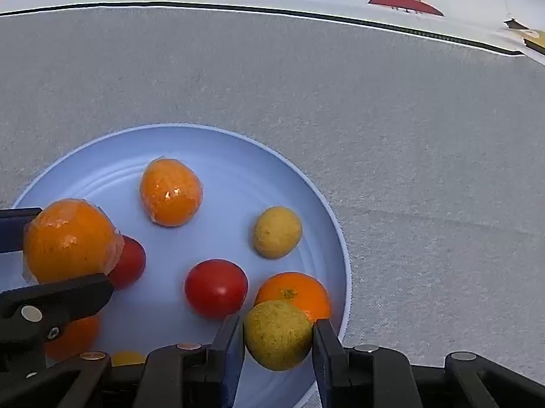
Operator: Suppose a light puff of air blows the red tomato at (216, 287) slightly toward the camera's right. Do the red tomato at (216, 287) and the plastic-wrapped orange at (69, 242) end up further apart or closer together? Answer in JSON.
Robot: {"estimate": "further apart"}
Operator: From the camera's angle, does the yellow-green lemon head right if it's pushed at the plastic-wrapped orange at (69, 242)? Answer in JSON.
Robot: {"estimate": "no"}
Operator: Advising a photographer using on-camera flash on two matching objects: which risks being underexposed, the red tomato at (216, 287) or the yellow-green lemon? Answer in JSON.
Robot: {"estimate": "the red tomato"}
